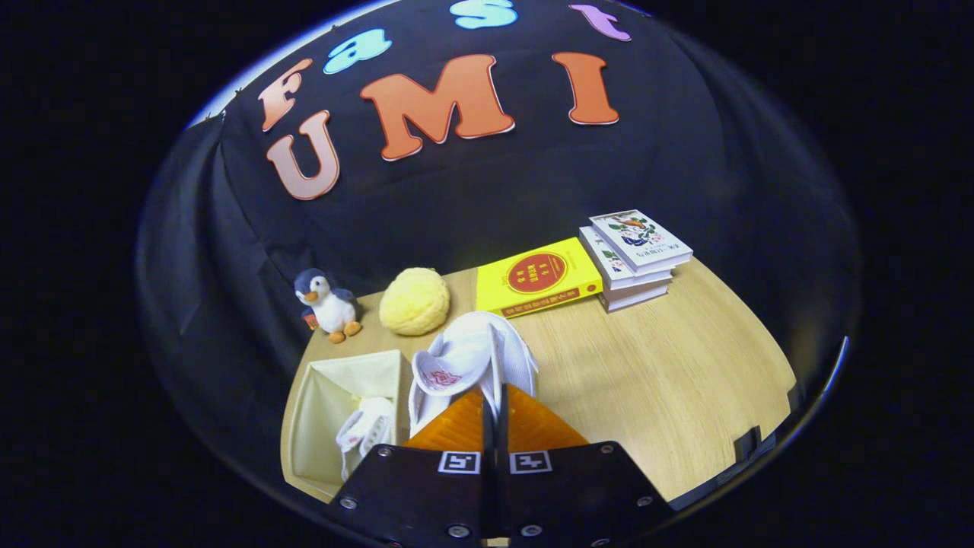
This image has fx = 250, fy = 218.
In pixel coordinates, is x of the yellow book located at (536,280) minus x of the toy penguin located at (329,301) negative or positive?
positive
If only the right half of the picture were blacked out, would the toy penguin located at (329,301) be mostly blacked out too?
no
